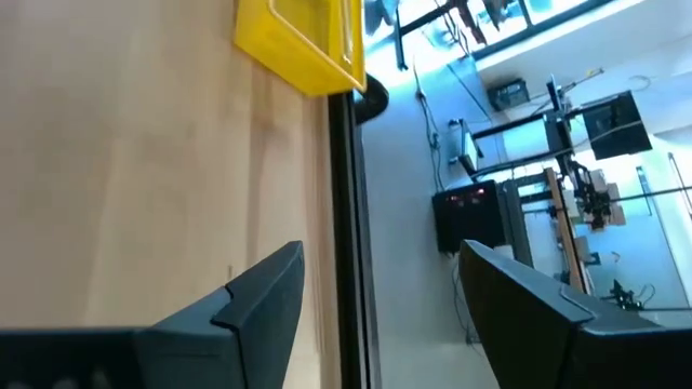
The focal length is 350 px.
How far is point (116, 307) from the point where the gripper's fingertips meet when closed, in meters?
0.145

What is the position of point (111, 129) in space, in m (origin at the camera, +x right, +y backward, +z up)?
(-0.130, -0.188, 0.035)

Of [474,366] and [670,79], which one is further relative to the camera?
[670,79]

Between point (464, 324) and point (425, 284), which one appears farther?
point (464, 324)

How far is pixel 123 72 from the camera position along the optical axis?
0.653ft

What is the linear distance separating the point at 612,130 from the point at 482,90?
2.217 metres

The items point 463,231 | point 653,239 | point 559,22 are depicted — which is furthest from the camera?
point 559,22

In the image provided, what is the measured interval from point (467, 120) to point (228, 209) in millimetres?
4264

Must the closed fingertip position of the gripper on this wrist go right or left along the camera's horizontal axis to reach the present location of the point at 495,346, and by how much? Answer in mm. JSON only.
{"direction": "right", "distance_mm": 24}

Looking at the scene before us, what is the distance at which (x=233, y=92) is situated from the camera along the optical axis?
10.33 inches

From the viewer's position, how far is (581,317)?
6.1 cm

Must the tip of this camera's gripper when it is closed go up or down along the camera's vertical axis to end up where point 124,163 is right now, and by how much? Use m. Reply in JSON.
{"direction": "up", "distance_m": 0.035}

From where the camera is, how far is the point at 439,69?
12.153ft

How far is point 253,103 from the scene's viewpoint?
0.910 feet

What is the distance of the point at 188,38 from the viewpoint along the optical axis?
0.791 feet

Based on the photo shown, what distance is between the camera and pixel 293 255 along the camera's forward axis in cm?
9.4

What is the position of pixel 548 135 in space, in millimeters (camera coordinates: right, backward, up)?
(1667, -2961, 502)

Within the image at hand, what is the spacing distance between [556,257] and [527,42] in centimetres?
279.8

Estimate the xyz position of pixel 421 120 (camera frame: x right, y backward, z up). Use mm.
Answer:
(591, -3021, 640)

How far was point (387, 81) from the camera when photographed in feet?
8.639

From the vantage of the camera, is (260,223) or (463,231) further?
(463,231)

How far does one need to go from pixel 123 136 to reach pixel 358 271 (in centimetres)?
20.4

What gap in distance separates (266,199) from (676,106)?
512.5 centimetres

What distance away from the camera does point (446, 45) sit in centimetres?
395.7

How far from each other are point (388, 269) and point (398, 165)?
2.506 ft

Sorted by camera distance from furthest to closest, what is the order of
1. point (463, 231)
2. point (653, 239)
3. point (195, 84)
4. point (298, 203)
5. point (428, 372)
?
point (653, 239), point (463, 231), point (428, 372), point (298, 203), point (195, 84)

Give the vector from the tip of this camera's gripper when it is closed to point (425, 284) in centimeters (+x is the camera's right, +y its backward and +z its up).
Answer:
(48.3, -226.0, -59.0)
